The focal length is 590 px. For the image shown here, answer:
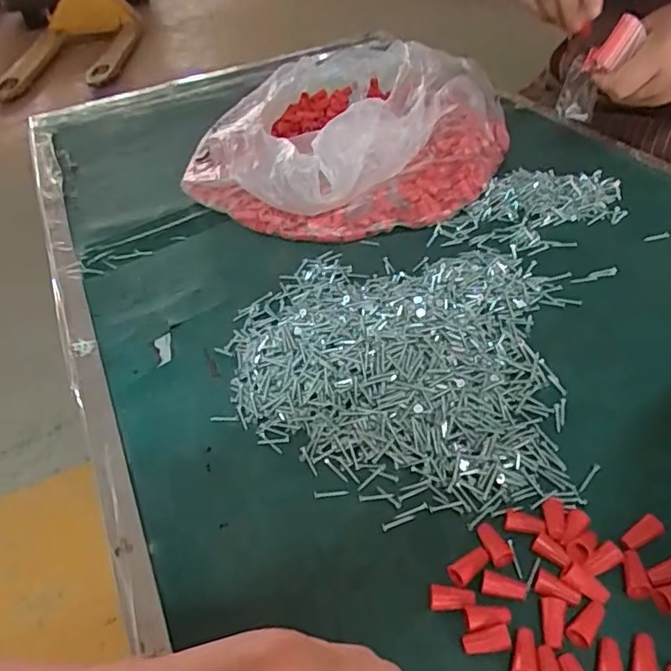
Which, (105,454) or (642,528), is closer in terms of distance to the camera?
(642,528)

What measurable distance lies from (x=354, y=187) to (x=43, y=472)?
3.944ft

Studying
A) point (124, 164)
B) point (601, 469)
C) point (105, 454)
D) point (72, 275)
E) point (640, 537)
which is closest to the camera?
point (640, 537)

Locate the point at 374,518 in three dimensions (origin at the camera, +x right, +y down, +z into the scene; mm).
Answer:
(23, 108, 347)

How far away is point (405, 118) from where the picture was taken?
1.884 ft

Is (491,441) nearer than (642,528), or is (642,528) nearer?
(642,528)

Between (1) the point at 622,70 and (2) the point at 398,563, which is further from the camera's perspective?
(1) the point at 622,70

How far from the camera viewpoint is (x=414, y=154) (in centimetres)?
57.8

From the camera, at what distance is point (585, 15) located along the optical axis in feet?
1.781

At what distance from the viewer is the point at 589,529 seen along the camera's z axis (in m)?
0.319

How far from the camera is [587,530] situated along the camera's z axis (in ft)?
1.043

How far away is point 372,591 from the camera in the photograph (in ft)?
1.037

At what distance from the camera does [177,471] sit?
389 mm

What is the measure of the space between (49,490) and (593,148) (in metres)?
1.331

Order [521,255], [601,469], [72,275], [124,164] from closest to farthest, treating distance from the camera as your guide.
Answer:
[601,469] → [521,255] → [72,275] → [124,164]

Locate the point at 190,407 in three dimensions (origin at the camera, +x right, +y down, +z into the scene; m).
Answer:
(-0.106, 0.053, 0.430)

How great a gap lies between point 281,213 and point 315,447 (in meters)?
0.273

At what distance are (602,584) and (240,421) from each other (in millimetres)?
243

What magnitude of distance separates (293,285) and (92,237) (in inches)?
10.27

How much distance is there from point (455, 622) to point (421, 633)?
1.9 centimetres

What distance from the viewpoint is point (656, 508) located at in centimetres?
33.0

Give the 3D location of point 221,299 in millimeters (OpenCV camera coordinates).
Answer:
(-101, -31, 519)

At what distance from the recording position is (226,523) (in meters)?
0.356
